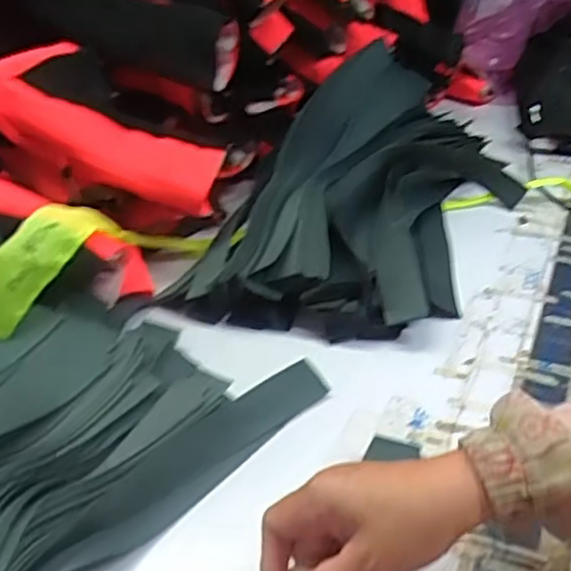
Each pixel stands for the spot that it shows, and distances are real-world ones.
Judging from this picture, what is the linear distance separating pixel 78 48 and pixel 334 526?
602mm

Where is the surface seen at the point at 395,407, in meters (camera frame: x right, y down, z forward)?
(0.094, 0.104, 0.584)

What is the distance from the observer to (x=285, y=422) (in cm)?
58.3

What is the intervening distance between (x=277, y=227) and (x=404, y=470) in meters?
0.367

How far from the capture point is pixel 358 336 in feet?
2.161

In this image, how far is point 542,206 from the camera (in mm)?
818

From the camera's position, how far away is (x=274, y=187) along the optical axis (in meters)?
0.727

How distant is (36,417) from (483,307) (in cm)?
41.5

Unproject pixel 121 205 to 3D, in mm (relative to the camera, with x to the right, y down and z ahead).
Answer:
(-173, -84, 765)

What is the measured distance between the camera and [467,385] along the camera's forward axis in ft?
1.964

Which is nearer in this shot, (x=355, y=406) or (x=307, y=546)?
(x=307, y=546)

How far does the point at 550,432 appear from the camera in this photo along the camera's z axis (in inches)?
13.92

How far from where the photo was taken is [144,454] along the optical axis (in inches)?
21.12

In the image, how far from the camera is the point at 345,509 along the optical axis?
1.191ft

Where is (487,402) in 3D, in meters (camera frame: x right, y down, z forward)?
(0.174, 0.101, 0.582)

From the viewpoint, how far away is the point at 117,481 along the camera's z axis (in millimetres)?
519

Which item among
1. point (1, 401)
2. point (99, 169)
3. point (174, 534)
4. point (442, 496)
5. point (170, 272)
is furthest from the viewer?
point (170, 272)

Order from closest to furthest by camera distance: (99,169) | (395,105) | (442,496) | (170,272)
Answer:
(442,496) → (99,169) → (170,272) → (395,105)

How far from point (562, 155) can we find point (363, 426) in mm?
546

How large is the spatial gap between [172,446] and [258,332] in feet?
0.560

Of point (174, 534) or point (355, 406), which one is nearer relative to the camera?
point (174, 534)

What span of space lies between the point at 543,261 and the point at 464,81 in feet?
1.381

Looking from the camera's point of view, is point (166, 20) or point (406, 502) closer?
point (406, 502)
